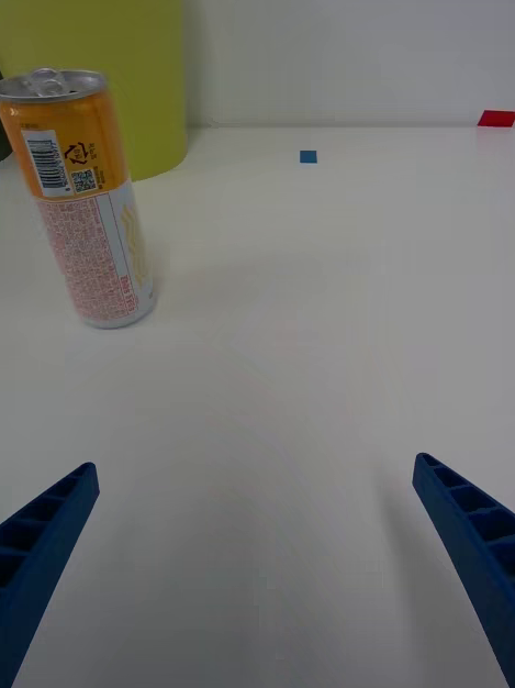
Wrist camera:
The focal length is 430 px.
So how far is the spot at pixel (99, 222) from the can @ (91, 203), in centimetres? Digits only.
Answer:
1.0
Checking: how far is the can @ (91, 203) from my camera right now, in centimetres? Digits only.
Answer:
21.5
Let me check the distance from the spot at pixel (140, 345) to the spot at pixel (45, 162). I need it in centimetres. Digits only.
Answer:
11.2
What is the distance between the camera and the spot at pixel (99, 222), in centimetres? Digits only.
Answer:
22.2
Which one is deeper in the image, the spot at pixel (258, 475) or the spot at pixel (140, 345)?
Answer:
spot at pixel (140, 345)
